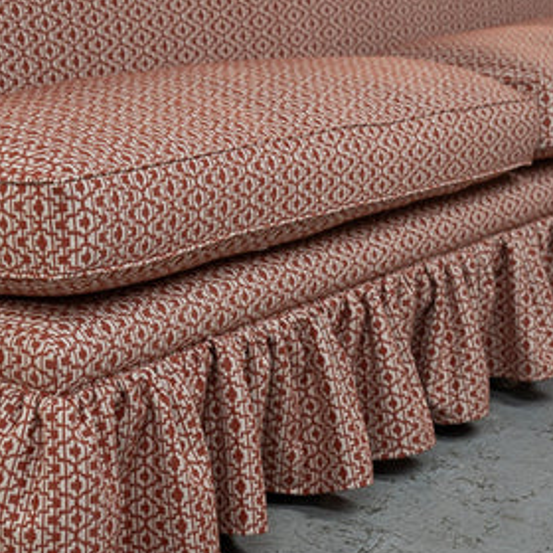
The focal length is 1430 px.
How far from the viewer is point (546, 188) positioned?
2.61 metres

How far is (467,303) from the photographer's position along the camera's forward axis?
234cm

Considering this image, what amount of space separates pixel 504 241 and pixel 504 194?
9 cm

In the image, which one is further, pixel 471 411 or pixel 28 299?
pixel 471 411

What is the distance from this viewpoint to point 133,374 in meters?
1.73

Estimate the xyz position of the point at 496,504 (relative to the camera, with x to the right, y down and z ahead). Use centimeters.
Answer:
(31, 32, 206)

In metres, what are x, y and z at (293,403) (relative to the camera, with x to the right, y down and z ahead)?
(0.02, 0.18, 2.01)

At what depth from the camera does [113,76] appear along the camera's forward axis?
6.95ft

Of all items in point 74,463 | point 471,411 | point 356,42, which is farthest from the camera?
point 356,42

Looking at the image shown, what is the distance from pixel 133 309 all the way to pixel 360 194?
44 centimetres

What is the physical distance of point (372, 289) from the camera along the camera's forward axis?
2.14m

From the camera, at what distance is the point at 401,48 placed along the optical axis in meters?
2.90

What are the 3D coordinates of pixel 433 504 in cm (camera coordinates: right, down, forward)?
(22, 32, 206)

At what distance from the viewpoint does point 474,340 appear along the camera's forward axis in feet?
7.70

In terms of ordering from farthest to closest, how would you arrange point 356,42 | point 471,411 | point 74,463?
point 356,42, point 471,411, point 74,463

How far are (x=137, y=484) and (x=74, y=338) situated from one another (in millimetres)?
237

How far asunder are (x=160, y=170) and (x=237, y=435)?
0.38 meters

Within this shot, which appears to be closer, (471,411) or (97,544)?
(97,544)

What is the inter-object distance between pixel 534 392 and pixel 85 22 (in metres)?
1.05

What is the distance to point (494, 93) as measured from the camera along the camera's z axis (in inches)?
96.1

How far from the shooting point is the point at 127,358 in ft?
5.60

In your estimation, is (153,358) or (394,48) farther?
(394,48)

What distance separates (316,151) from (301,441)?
413mm
